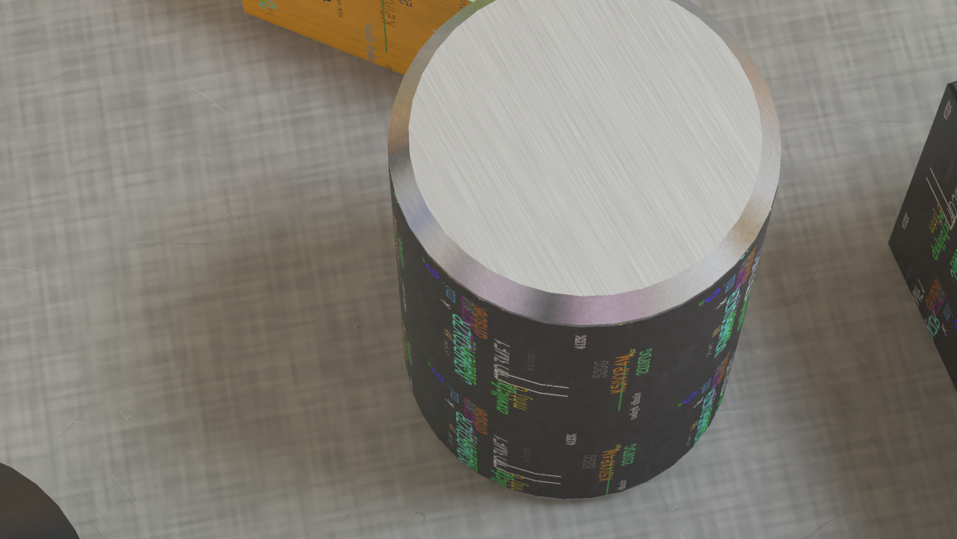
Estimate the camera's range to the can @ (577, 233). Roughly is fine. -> Approximately 44 cm.
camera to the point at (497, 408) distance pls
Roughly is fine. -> The point at (497, 408) sits about 49 cm away.
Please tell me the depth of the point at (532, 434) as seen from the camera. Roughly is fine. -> Looks like 49 cm.
